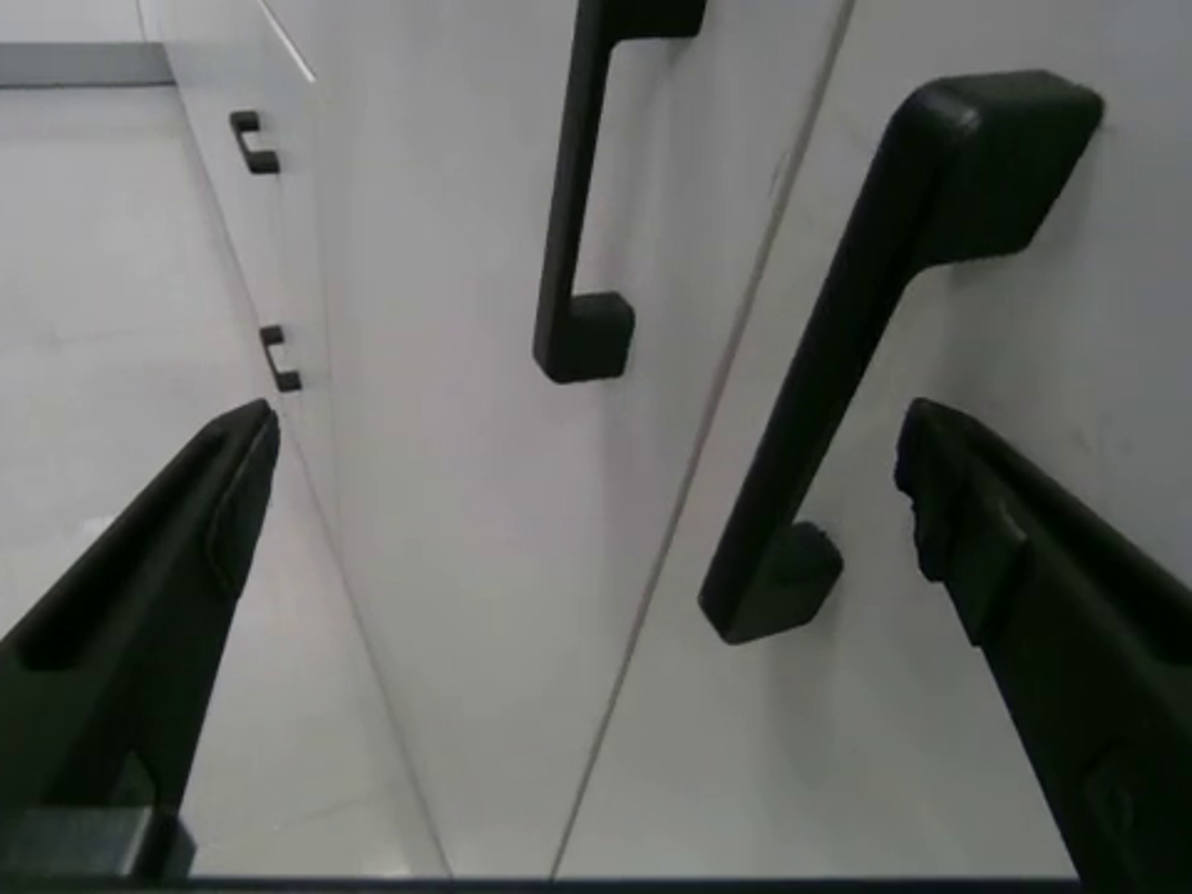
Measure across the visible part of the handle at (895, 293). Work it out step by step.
Actual span: about 9.7 cm
Edge pixels: (708, 618), (1024, 72)
Span in the image = sqrt((1024 - 708)^2 + (618 - 72)^2) = 631 px
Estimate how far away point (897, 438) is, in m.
0.124
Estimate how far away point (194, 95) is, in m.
1.221
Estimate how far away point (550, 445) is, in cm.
24.9
